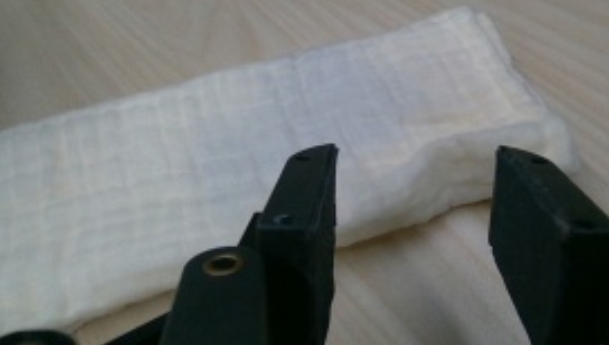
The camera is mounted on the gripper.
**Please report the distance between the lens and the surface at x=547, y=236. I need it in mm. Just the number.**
70

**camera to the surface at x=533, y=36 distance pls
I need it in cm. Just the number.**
17.9

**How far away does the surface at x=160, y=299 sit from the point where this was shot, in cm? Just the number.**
15.1

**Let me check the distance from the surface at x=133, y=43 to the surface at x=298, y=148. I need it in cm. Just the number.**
9.1

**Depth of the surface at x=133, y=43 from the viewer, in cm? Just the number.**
20.9

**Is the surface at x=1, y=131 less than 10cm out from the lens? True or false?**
false

